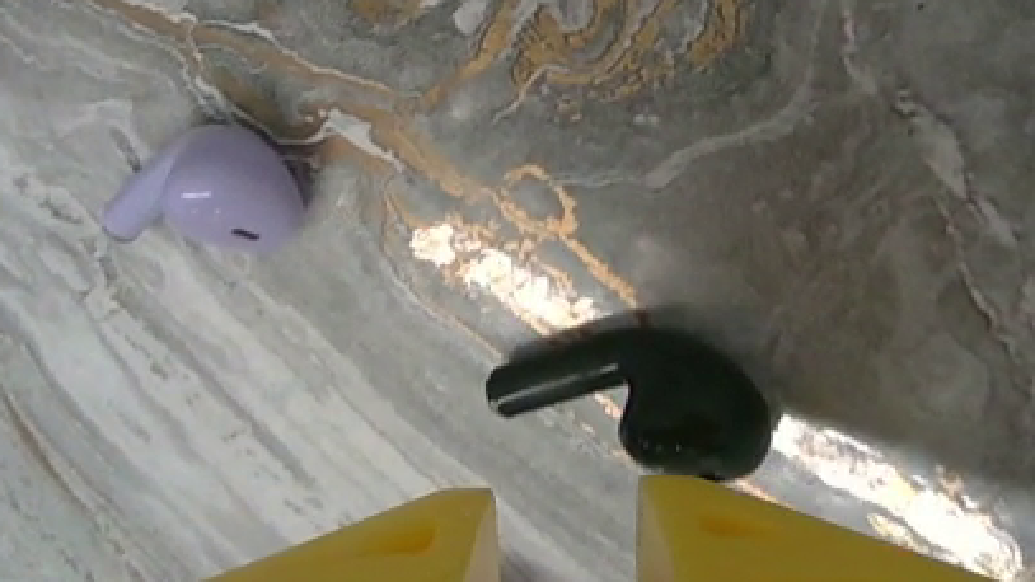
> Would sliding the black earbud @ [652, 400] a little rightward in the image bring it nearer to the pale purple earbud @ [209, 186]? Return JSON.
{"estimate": "no"}
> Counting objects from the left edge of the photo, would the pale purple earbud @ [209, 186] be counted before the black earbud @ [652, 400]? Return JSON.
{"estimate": "yes"}
